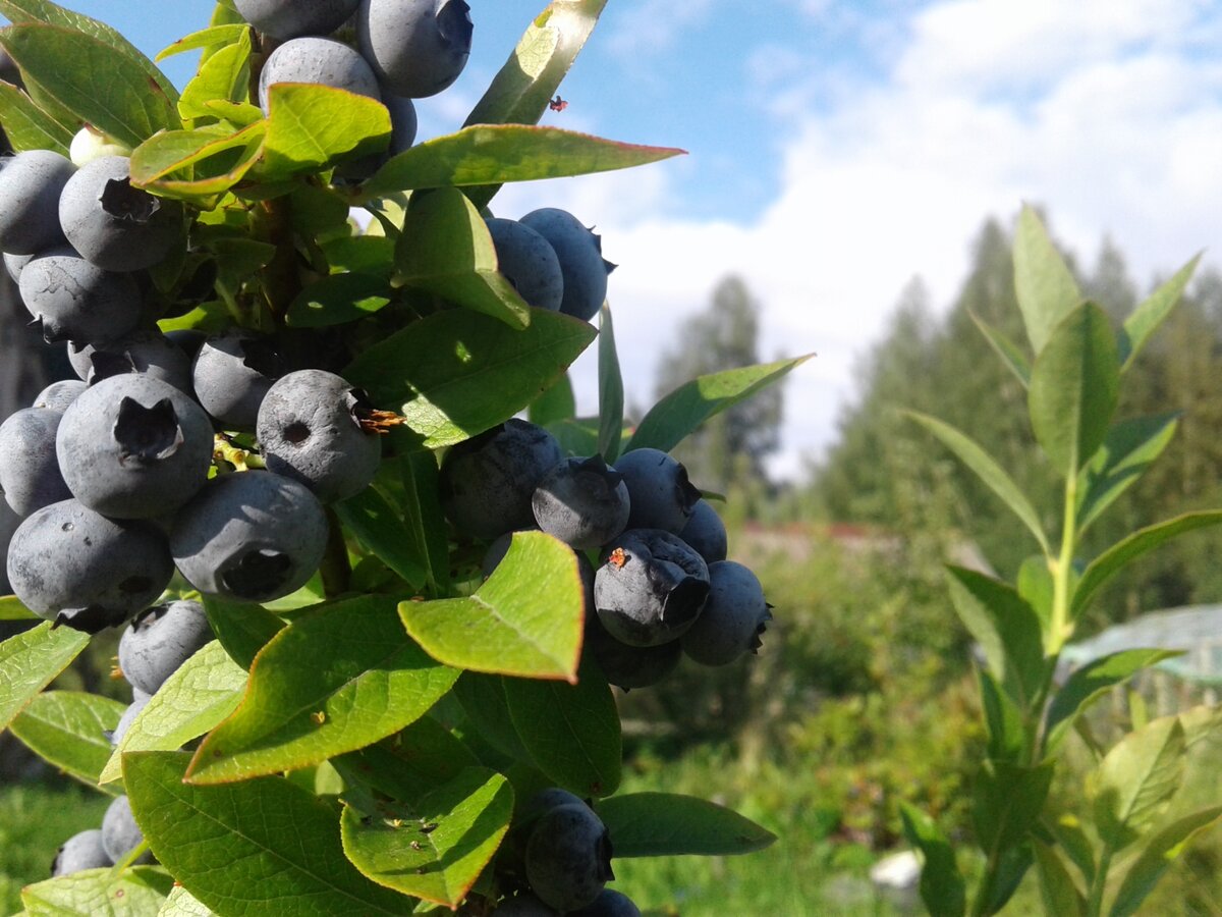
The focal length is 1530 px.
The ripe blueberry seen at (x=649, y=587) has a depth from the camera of 18.5 centimeters.
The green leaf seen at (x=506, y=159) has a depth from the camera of 17.6 centimeters.
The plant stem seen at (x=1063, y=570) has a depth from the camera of 31.0 centimeters.
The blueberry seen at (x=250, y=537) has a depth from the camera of 16.7 centimeters.
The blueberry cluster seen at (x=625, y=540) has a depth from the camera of 19.2 centimeters.
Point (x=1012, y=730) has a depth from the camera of 29.5 centimeters.
